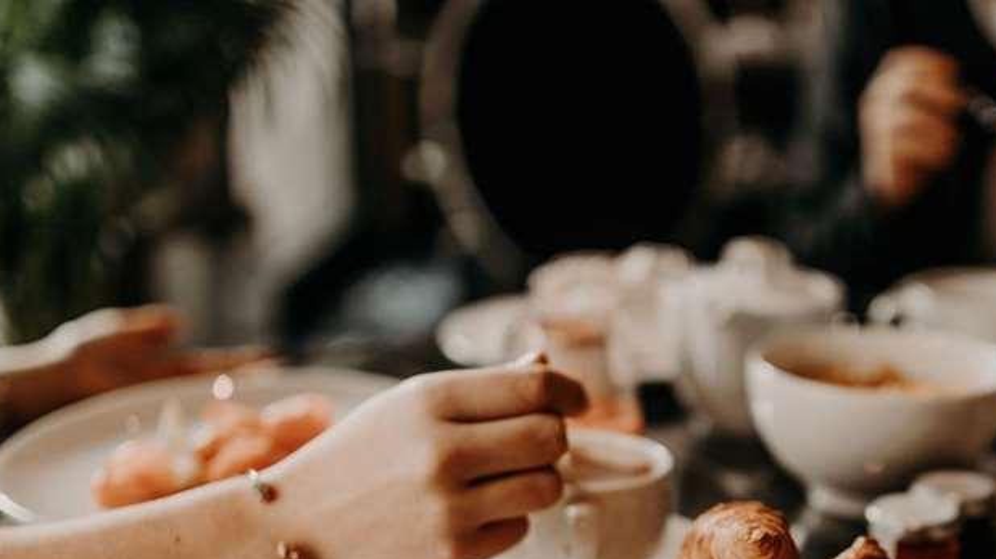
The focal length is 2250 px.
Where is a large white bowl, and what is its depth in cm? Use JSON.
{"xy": [875, 421], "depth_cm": 114.8}
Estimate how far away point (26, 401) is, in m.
1.30
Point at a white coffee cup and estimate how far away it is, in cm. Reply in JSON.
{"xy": [971, 305], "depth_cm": 134.4}
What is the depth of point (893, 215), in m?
1.77
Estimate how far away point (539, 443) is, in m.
0.99
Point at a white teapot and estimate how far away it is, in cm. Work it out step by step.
Location: (740, 321)
Edge pixels: (685, 400), (788, 252)
Span in pixels = sqrt((788 - 685)**2 + (400 - 252)**2) = 180 px
Physical span ~ 10.4 cm
Distance = focal length * physical span / span in pixels = 2250 * 10.4 / 180 = 130.0 cm
